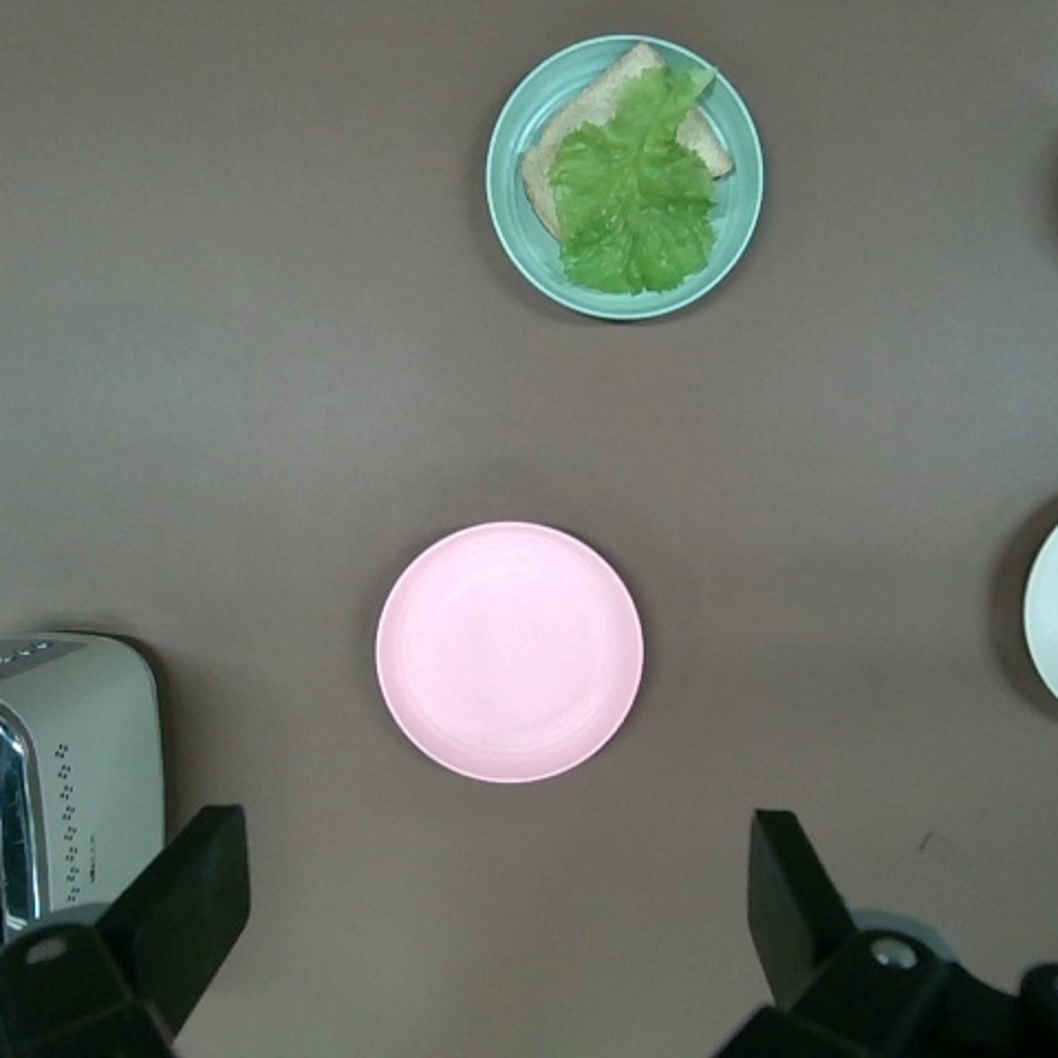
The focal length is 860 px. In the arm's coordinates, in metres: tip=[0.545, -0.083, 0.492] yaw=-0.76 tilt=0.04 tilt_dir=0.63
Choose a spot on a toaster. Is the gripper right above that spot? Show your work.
Toaster: pixel (27, 737)
Spot straight below the gripper: (534, 588)
Error right in the image ≈ -0.295 m
Error up in the image ≈ -0.065 m
Image right, in the arm's axes = (cos(yaw), sin(yaw)) = (cos(-0.76), sin(-0.76)) = (0.725, -0.689)
Image up, in the arm's axes = (-sin(yaw), cos(yaw)) = (0.689, 0.725)
Move = error right × image right + error up × image up = -0.295 × (0.725, -0.689) + (-0.065) × (0.689, 0.725) = (-0.259, 0.156) m
Target = tip + move = (0.545, -0.083) + (-0.259, 0.156) = (0.286, 0.073) m
Distance to move = √((-0.259)² + 0.156²) = 0.302 m
Lined up (within 0.02 m)? 0.302 ≥ 0.02, so no
